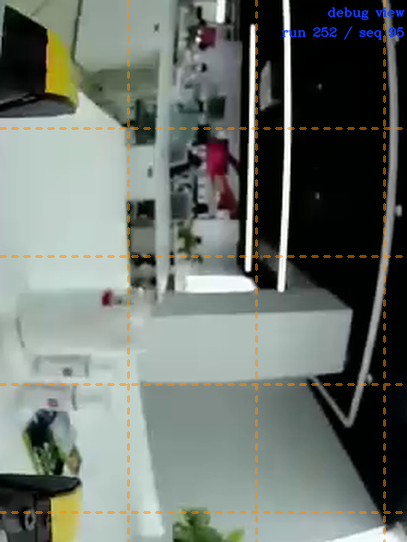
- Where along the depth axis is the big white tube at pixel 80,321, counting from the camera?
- 0.34 m
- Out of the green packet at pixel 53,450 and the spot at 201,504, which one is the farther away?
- The spot at 201,504
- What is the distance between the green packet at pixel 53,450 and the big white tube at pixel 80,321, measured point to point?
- 0.25 m
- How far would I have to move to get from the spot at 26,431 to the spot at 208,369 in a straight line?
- 2.87 m
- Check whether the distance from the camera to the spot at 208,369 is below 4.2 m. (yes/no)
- Yes
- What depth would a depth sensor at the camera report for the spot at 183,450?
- 3.01 m
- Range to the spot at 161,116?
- 2.49 m
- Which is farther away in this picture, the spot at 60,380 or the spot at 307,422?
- The spot at 307,422
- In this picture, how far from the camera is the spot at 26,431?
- 0.37 m
